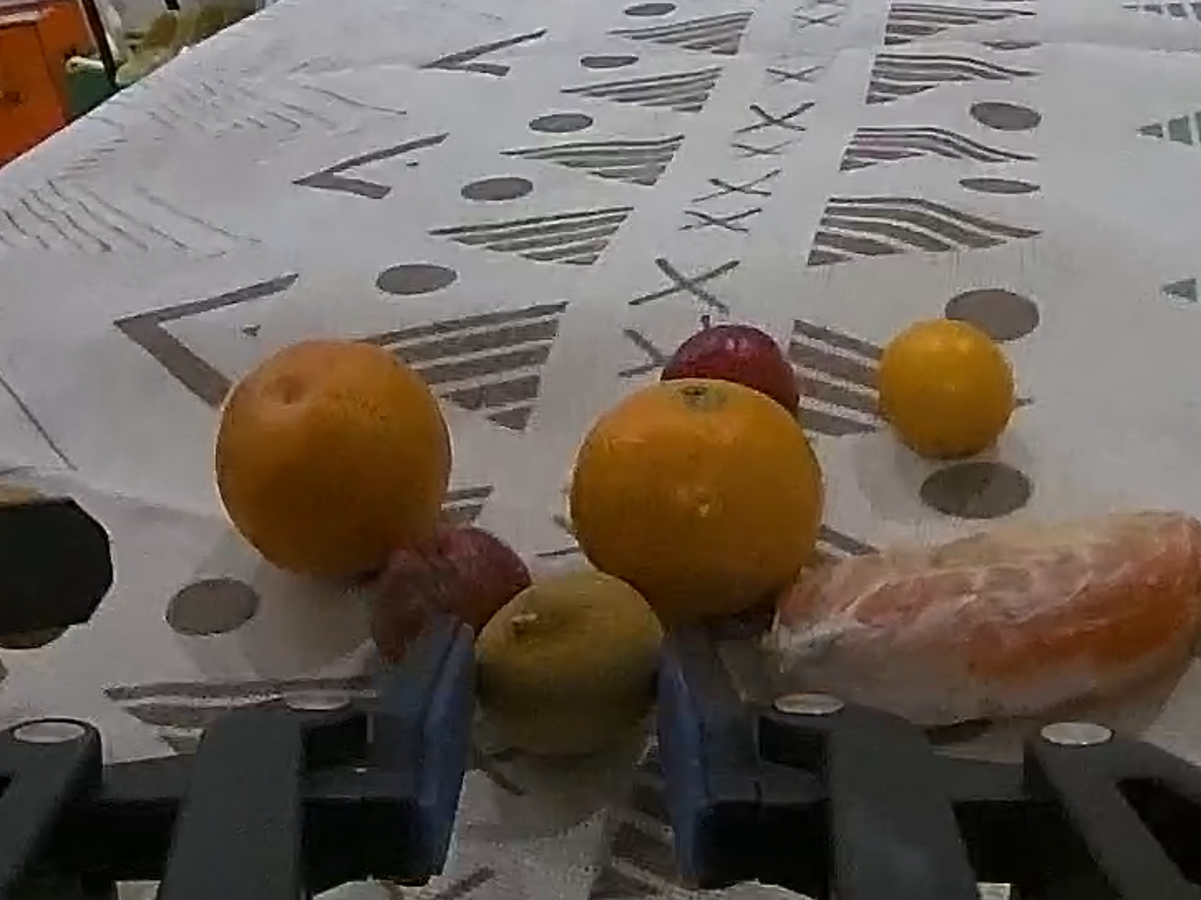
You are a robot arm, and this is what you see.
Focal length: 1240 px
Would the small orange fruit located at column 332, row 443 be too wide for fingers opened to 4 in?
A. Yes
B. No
B

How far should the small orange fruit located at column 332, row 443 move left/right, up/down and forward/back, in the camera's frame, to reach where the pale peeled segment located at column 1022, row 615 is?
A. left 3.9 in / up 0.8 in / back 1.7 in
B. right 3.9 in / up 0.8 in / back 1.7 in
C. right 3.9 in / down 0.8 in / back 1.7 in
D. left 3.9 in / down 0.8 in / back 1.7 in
C

